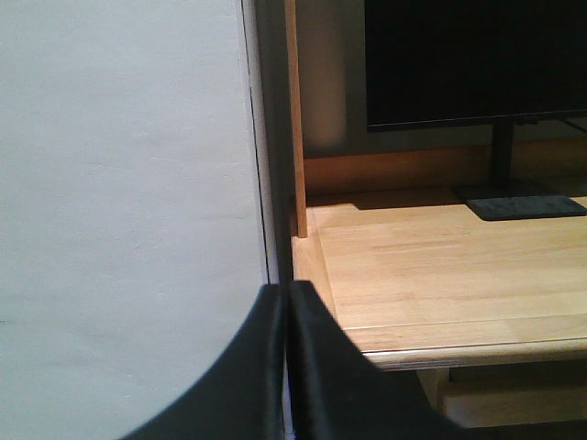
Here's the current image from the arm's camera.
**If I'm looking through this camera, how far away is the spot at pixel (30, 142)? (in cm)**
70.3 centimetres

**If I'm looking through this camera, how far away is the spot at pixel (436, 401)? (in cm)**
51.2 centimetres

**If I'm looking through this camera, how far away is the spot at pixel (45, 238)? (in cm)**
75.5 centimetres

**If I'm looking through this camera, how far away is the spot at pixel (148, 222)? (in cm)**
74.3 centimetres

**If I'm looking through this camera, how far away is the spot at pixel (240, 314)? (in cm)**
79.9 centimetres

**If I'm looking through this camera, how far away is the spot at pixel (126, 293)? (in cm)**
78.6 centimetres

